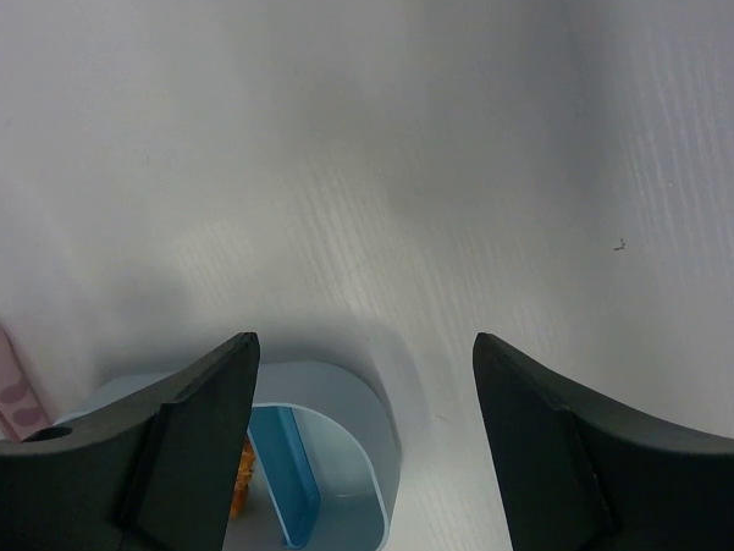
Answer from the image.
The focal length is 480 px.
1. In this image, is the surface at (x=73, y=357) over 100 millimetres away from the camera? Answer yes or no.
yes
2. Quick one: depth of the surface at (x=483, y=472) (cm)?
around 24.3 centimetres
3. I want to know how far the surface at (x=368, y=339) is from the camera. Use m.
around 0.230 metres
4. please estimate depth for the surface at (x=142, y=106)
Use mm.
around 214 millimetres
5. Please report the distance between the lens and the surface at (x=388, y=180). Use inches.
around 7.8 inches
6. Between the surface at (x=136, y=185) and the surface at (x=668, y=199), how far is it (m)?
around 0.230 metres
